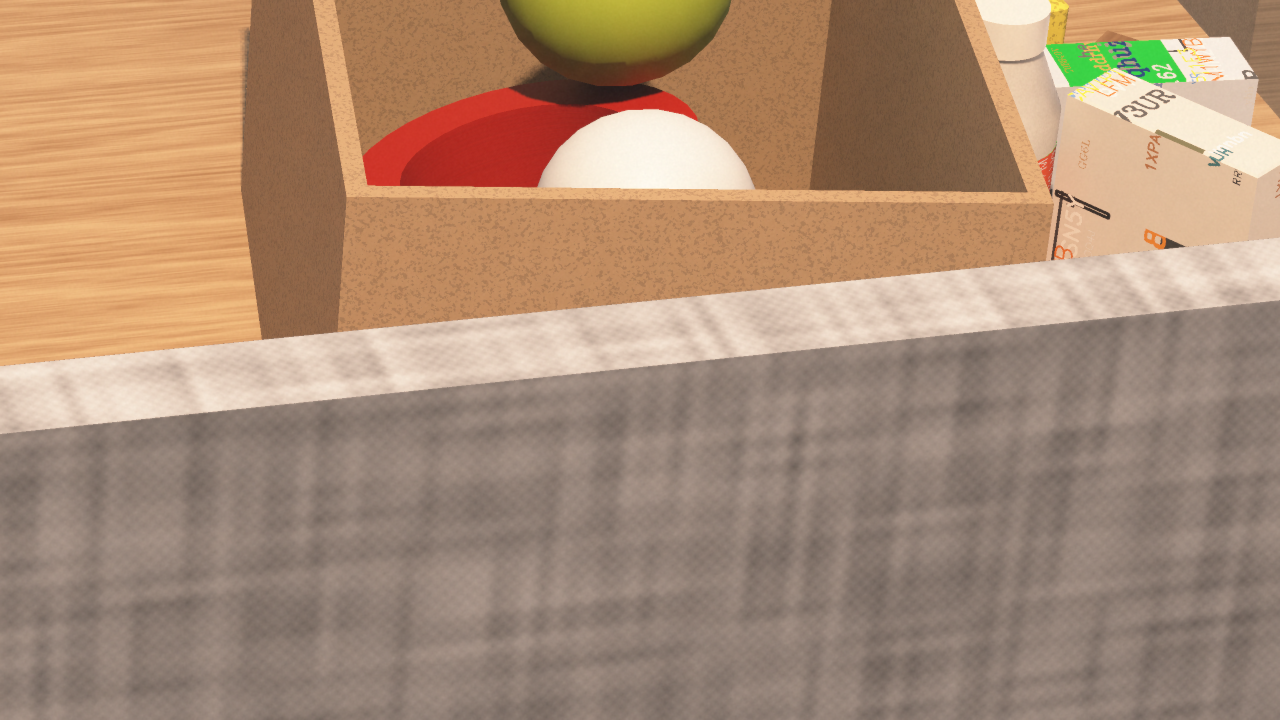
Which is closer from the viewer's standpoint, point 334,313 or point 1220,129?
point 334,313

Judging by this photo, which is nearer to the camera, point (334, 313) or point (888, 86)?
point (334, 313)

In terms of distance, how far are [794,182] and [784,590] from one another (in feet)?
3.09

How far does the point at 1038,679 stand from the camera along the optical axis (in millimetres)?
973

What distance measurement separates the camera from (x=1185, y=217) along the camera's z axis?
1.77 metres

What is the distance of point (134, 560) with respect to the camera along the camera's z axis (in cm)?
89.6

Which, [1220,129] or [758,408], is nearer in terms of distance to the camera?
[758,408]

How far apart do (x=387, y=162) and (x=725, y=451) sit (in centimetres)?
78.1

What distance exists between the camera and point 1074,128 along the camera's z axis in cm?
178.1

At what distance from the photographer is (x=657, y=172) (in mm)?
1573

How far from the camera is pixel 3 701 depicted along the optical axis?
35.51 inches

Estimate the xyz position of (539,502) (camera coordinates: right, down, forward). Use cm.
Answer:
(-1.7, 2.4, 91.7)

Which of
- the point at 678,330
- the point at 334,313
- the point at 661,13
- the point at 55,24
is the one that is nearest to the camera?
the point at 678,330

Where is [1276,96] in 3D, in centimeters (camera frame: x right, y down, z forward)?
(34.7, -14.3, 299.7)

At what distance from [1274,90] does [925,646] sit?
6.774 feet

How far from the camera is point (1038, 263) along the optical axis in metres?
0.95

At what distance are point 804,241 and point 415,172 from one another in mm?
192

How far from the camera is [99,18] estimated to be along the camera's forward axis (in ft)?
6.42

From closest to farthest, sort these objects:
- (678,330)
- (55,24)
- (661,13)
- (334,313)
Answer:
(678,330) < (334,313) < (661,13) < (55,24)

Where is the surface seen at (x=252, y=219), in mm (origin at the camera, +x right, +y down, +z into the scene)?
(-128, -46, 1815)

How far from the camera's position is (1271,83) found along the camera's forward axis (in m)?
2.99

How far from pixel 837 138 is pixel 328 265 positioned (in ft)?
1.02

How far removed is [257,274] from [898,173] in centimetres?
21.7
